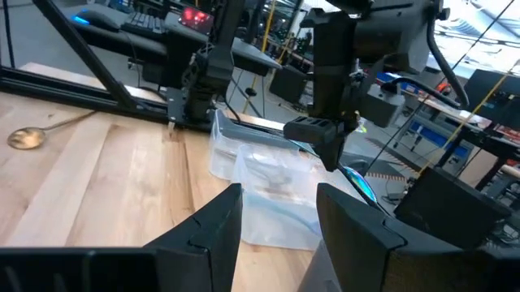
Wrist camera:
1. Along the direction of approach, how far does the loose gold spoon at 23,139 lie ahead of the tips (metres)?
0.246 m along the approach axis.
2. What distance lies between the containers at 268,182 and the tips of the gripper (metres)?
0.394 m.
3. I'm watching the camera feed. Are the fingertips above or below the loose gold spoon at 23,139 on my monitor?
The fingertips appear below the loose gold spoon at 23,139 in the photo.
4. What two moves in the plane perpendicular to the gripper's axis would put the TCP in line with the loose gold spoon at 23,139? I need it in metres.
Move 0.337 m left and 0.061 m down.
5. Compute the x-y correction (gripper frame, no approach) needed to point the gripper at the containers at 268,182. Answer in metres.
Go 0.007 m right and 0.183 m down.
